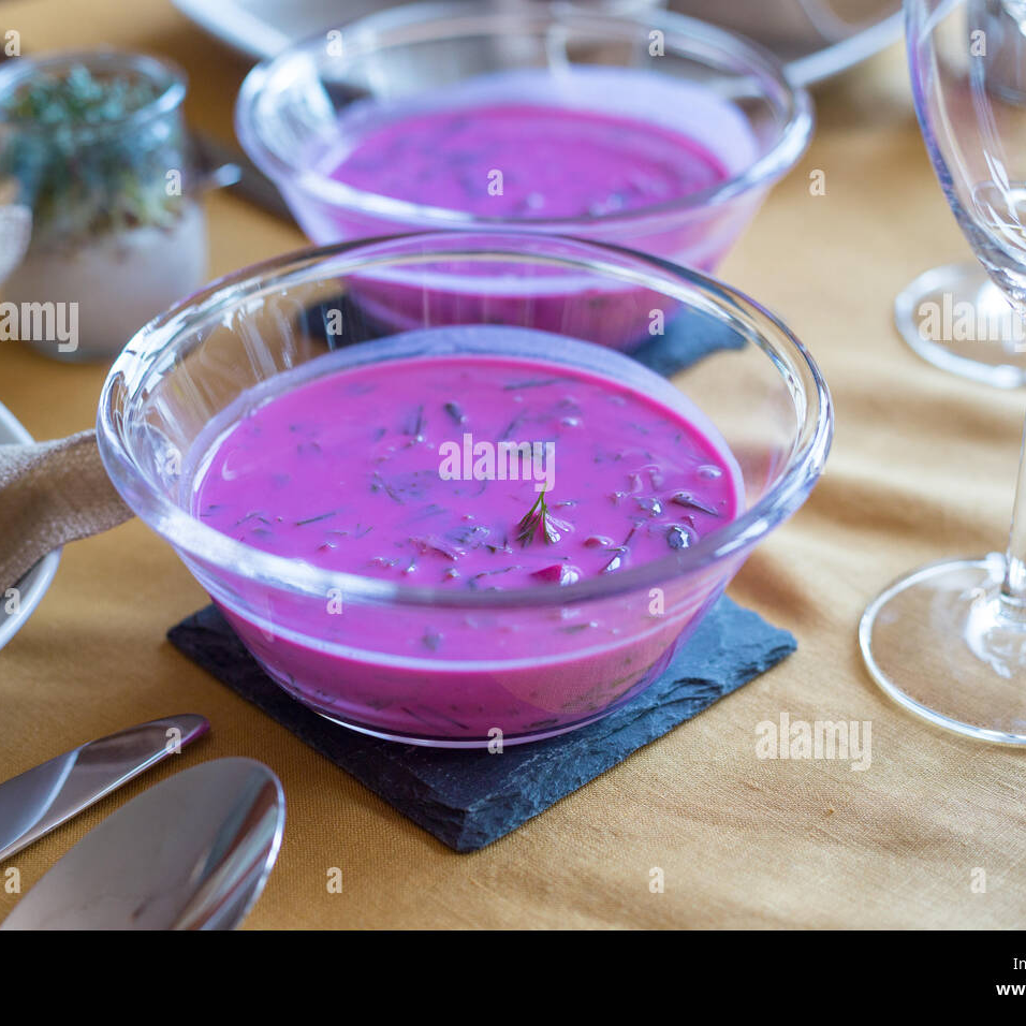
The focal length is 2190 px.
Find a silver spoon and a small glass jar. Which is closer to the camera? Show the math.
Silver spoon: pixel (167, 855), depth: about 40.6 cm
Small glass jar: pixel (93, 198), depth: about 56.6 cm
Compare the depths: 40.6 < 56.6
Closer: silver spoon
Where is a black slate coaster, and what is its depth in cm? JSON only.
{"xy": [519, 770], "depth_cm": 43.4}
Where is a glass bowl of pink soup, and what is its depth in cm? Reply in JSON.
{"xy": [459, 478], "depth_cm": 46.2}
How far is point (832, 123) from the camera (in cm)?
69.6
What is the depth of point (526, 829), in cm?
42.8
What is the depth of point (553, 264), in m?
0.512
